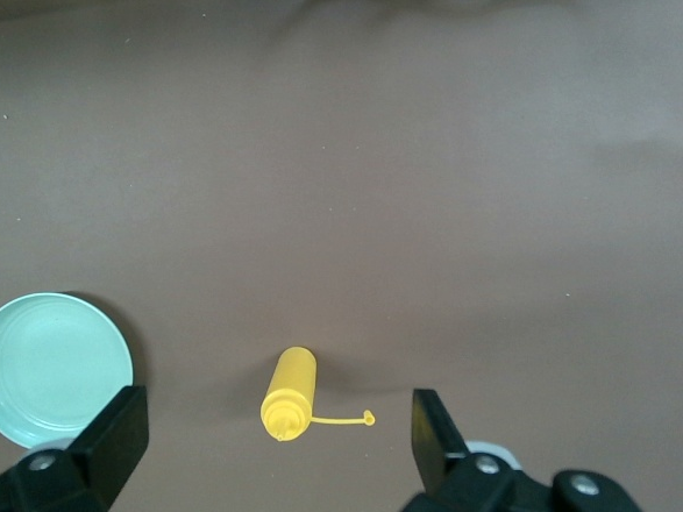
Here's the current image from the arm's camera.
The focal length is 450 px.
**Question:** Current distance from fingertips to the yellow squeeze bottle at (289, 402) in cm?
**Answer:** 26.4cm.

